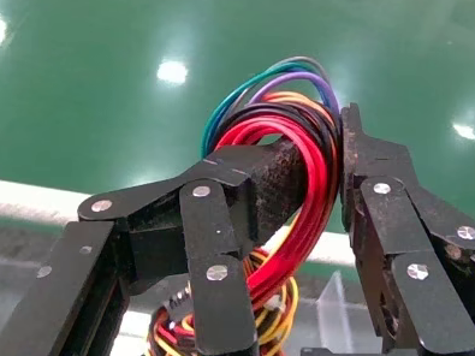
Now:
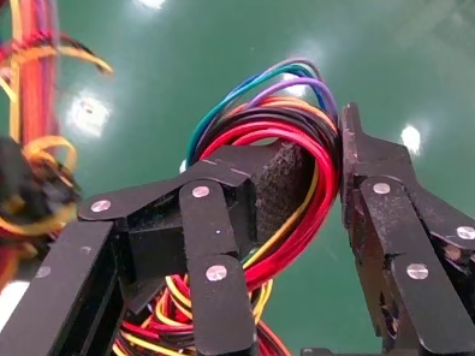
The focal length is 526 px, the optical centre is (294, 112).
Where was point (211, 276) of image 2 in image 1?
on the gripper
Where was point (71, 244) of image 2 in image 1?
on the gripper
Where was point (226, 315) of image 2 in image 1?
on the gripper
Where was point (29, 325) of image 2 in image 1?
on the gripper
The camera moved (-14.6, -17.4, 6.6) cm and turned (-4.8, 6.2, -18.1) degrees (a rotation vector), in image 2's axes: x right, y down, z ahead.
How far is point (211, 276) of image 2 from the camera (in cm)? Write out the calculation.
Same point in image 1: it moves with the camera, so can't triangulate
Depth by eye ≈ 8.8 cm
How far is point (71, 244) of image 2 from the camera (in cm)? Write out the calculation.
Same point in image 1: it moves with the camera, so can't triangulate
Depth by eye ≈ 9.7 cm
